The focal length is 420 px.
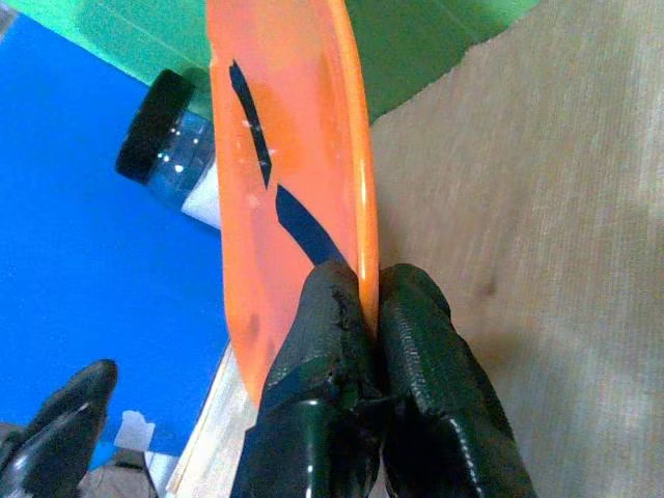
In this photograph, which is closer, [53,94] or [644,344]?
[644,344]

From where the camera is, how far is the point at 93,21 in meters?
0.347

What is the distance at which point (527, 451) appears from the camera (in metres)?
0.118

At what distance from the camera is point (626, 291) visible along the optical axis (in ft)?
0.378

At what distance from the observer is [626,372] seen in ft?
0.349

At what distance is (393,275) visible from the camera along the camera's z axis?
0.267 ft

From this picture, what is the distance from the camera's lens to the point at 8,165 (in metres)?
0.370

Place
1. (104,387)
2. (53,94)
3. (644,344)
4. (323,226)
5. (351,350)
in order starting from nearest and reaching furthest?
(351,350) → (644,344) → (323,226) → (104,387) → (53,94)

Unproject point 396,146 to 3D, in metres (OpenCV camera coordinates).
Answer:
(0.042, -0.064, 0.274)

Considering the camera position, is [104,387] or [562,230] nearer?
[562,230]

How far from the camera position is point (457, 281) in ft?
0.570

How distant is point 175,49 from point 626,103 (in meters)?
0.319

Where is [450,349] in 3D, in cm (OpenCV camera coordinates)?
(1.9, 1.6, 6.5)

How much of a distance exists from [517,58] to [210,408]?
0.385 meters

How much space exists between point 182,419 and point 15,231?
0.233m

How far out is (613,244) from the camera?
124mm

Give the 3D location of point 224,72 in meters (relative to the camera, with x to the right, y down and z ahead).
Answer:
(-0.058, -0.094, 0.227)

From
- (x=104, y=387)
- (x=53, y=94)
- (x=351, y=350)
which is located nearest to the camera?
(x=351, y=350)

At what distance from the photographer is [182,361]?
419mm

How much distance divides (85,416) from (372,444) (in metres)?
0.195

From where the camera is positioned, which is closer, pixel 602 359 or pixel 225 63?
pixel 602 359

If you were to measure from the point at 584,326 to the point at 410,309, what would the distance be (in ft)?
0.258

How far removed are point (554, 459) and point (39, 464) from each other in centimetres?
21.3
